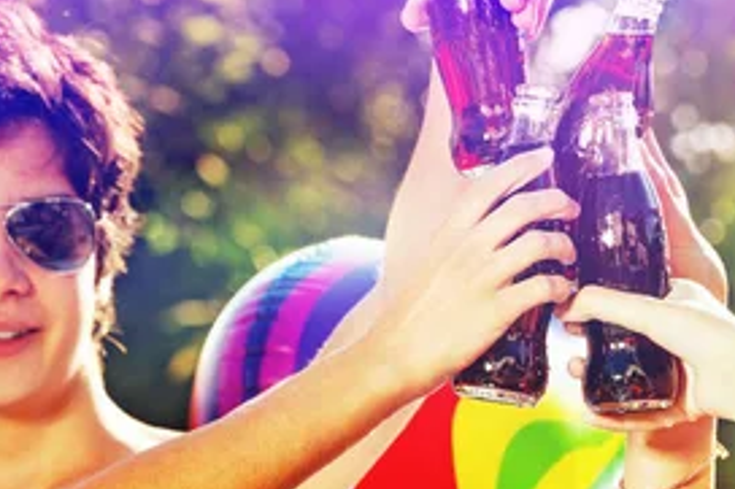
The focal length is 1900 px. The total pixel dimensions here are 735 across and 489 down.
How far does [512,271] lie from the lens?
5.43ft

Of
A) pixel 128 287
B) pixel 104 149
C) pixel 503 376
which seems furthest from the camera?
pixel 128 287

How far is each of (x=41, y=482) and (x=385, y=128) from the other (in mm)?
2705

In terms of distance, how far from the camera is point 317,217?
17.6ft

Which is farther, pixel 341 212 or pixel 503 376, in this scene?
pixel 341 212

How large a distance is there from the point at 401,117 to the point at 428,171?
3.04 metres

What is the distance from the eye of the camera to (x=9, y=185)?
2829 millimetres

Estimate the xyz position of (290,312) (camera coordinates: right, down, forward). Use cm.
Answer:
(-12, 11, 307)

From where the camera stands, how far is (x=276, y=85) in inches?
217

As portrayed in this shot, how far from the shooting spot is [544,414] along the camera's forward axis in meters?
3.01

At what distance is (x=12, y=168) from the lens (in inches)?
112

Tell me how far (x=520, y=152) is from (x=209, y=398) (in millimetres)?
1386

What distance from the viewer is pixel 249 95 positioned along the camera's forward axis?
5.50m

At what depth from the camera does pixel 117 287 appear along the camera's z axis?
5.01 metres

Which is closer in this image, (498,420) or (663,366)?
(663,366)

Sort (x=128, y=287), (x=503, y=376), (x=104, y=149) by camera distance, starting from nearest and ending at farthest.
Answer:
1. (x=503, y=376)
2. (x=104, y=149)
3. (x=128, y=287)

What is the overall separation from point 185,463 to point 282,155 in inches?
152

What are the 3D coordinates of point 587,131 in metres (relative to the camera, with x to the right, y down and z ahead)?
(0.23, -0.12, 1.96)

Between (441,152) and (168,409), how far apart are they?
2.68 meters

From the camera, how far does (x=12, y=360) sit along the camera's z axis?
2.85 m

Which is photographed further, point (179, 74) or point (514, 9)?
point (179, 74)

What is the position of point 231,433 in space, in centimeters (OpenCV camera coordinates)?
(-12, 16, 164)

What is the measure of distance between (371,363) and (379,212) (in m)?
3.76
